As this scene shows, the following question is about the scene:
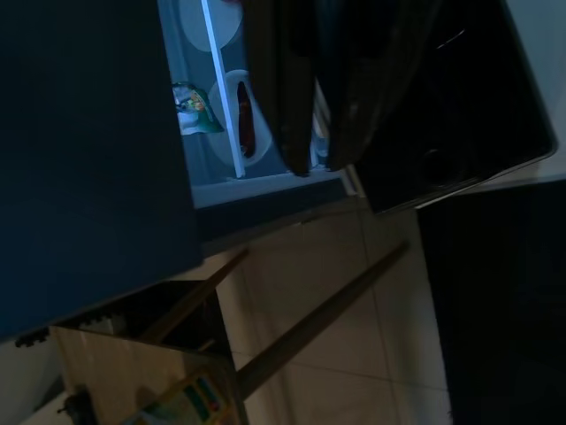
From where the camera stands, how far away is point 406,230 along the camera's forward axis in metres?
1.054

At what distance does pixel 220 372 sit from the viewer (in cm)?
55.5

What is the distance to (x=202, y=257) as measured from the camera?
19.2cm

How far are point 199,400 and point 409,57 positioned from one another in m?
0.587

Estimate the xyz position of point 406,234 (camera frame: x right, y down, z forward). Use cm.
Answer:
(37.0, 4.7, 105.6)

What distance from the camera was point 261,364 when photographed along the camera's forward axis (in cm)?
70.2

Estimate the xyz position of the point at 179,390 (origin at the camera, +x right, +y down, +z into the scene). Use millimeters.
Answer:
(-161, 265, 539)

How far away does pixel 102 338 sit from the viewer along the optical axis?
0.821 metres

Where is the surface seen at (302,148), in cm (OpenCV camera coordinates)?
(0.5, -1.8, 9.0)

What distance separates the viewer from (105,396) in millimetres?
887

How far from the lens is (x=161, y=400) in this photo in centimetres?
53.1

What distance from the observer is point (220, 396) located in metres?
0.563

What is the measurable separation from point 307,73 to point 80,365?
111.0cm

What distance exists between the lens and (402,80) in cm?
7.3
